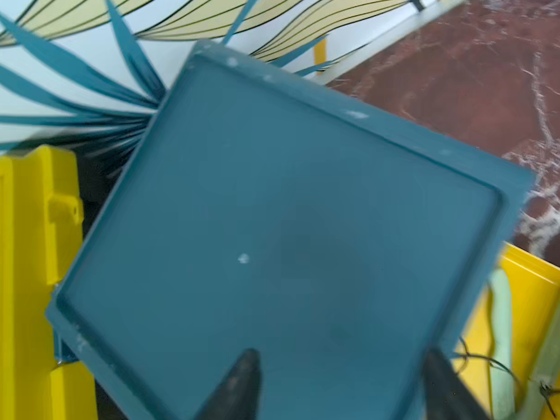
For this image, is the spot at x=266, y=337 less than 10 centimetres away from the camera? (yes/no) No
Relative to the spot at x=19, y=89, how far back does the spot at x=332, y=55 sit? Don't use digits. Five centimetres
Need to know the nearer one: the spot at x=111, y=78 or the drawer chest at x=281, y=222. The drawer chest at x=281, y=222
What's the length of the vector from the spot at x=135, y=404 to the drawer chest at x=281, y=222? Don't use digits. Eleven centimetres
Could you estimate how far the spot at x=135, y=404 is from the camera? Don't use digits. Seventeen centimetres
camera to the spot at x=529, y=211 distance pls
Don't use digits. Twenty-eight centimetres
